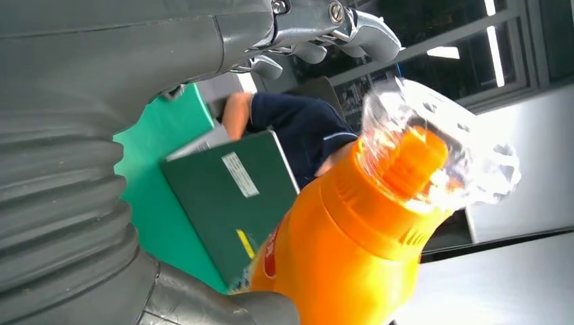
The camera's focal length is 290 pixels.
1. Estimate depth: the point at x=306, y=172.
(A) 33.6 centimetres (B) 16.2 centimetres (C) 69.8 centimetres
(C)
